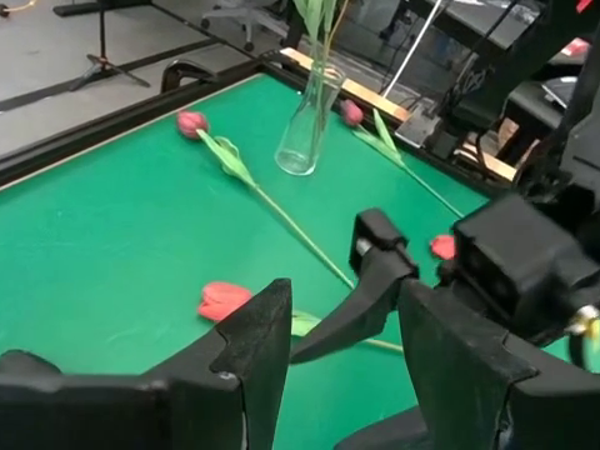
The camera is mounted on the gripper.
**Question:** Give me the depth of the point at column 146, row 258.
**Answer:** 0.389 m

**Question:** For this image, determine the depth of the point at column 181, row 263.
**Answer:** 0.398 m

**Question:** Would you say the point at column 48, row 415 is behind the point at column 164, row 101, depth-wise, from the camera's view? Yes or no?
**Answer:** no

